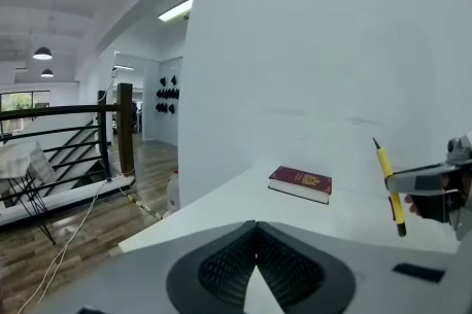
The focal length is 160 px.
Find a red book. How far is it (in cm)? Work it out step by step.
Position in the image: (289, 180)
Edge pixels: (270, 176), (330, 191)
Size in pixels = sqrt((330 - 270)^2 + (191 - 176)^2) = 62 px
Actual size ≈ 22.0 cm
Depth = focal length * actual size / size in pixels = 160 * 22.0 / 62 = 56.8 cm
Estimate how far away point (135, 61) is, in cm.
352.7
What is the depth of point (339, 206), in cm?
47.7
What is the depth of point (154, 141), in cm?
420.4
